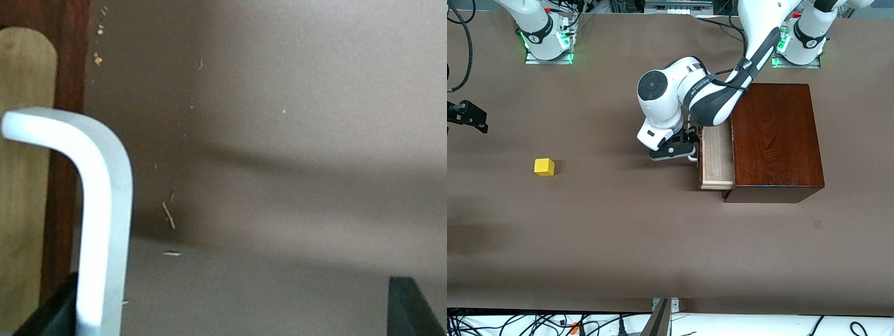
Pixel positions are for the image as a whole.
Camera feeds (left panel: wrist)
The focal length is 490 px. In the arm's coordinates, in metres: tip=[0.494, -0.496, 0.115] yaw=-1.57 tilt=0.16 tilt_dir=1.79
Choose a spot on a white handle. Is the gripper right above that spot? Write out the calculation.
White handle: at (100, 235)
Spot straight below the gripper: (291, 181)
Offset right in the picture ≈ -0.028 m
Offset up in the picture ≈ 0.033 m, after correcting for the viewing angle (in raw pixels, the point is below the landing spot)
Picture right, in the arm's axes = (cos(yaw), sin(yaw)) = (cos(-1.57), sin(-1.57)) = (0.001, -1.000)
Picture up, in the arm's axes = (-sin(yaw), cos(yaw)) = (1.000, 0.001)
Move = offset right · picture right + offset up · picture up = -0.028 · (0.001, -1.000) + 0.033 · (1.000, 0.001) = (0.033, 0.028) m
Goal = tip + move = (0.494, -0.496) + (0.033, 0.028) = (0.527, -0.468) m
Length of the move = √(0.033² + 0.028²) = 0.043 m
Lined up (within 0.02 m)? 0.043 ≥ 0.02, so no
